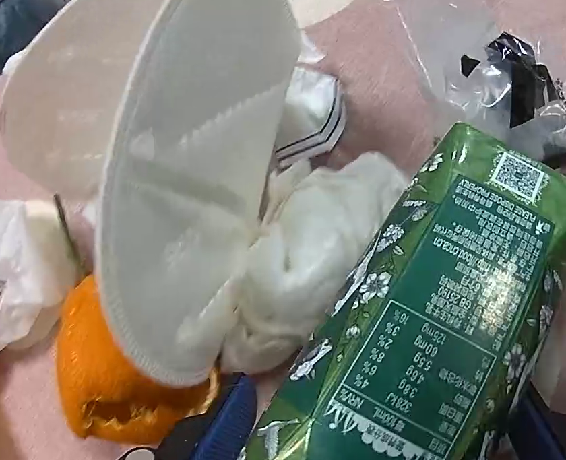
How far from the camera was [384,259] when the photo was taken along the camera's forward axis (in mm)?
86

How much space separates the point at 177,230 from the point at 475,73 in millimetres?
88

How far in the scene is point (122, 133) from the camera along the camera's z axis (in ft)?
0.248

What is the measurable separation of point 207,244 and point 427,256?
2.21 inches

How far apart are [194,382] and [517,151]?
10.5 cm

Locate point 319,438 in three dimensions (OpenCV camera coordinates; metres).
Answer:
(0.005, 0.038, 0.070)

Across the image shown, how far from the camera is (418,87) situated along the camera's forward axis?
150 millimetres

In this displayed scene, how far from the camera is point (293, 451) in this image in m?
0.070

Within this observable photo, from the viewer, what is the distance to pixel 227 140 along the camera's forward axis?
106 mm

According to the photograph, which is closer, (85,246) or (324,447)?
(324,447)

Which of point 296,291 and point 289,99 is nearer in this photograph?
point 296,291

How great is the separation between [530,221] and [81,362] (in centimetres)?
12.6

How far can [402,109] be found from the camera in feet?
0.503

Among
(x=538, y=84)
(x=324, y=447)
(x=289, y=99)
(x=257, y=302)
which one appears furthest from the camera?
(x=289, y=99)

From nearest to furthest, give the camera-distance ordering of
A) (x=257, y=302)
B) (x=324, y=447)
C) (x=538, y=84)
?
1. (x=324, y=447)
2. (x=538, y=84)
3. (x=257, y=302)

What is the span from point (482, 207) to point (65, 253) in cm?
16.2

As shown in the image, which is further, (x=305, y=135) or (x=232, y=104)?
(x=305, y=135)

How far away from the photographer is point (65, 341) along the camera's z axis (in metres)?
0.116

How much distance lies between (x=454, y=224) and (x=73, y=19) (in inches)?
4.26

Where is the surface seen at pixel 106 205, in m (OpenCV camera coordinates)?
(-0.035, -0.005, 0.076)

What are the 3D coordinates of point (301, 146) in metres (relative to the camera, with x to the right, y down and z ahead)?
(0.006, -0.032, 0.159)

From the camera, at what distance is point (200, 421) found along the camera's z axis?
88mm

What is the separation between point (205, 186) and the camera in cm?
10.2
